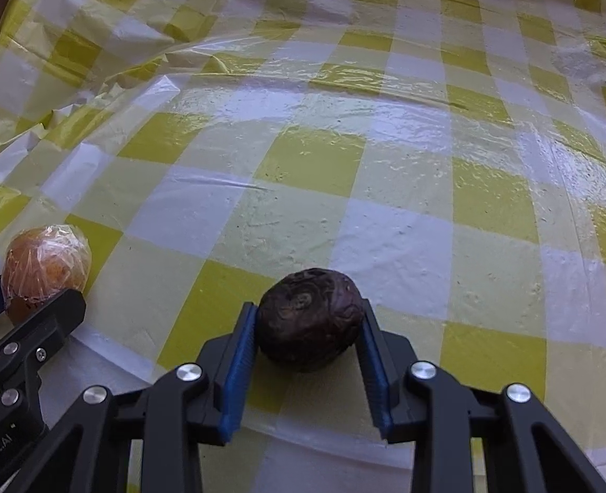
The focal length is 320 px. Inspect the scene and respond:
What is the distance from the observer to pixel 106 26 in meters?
0.26

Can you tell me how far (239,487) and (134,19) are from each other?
0.45m

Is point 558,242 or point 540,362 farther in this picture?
point 558,242

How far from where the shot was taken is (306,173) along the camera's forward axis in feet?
0.60

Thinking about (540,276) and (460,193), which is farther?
(460,193)

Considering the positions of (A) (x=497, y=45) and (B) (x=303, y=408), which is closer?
(B) (x=303, y=408)

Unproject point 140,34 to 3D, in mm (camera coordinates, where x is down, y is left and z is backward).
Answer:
(-251, 198, -293)

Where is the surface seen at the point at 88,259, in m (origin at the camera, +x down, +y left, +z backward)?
(0.007, 0.108, -0.137)

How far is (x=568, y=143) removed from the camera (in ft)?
0.66

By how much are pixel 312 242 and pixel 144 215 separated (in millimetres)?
98

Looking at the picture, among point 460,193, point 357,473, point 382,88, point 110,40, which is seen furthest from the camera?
point 110,40

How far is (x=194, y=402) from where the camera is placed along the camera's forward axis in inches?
2.83

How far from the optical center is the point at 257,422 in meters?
0.11

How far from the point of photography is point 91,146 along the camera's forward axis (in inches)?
7.98

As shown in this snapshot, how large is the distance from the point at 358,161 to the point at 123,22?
0.34m

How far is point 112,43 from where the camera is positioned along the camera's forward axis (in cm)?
27.5

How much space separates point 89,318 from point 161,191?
8.7cm

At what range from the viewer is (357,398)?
4.55 inches

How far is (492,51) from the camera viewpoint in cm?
28.4

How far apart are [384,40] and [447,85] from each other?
11.1cm

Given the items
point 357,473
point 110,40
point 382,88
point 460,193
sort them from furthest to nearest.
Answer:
point 110,40, point 382,88, point 460,193, point 357,473

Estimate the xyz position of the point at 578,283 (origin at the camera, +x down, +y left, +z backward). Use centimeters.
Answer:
(2.3, -15.4, -13.2)
